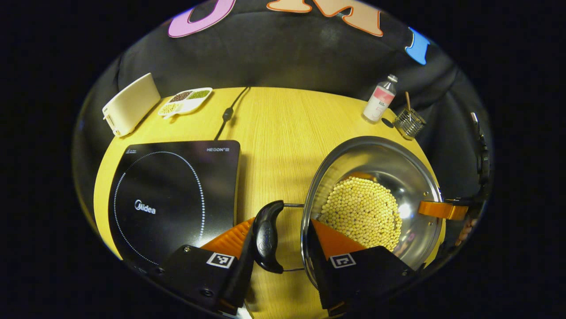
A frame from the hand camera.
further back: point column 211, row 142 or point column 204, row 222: Point column 211, row 142.
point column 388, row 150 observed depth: 6.8 inches.
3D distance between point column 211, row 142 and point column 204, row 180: 2.5 inches.
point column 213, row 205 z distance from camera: 5.2 inches.
